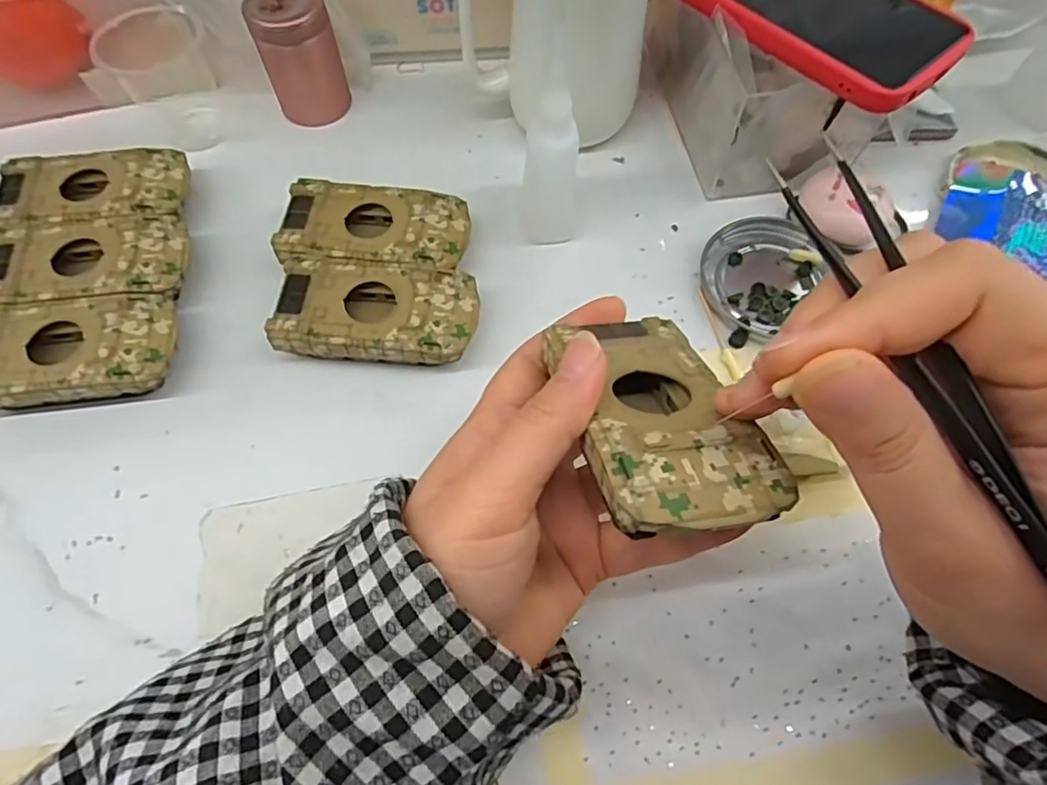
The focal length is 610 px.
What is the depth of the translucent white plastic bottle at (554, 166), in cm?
31.5
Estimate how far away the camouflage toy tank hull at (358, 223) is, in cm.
33.0
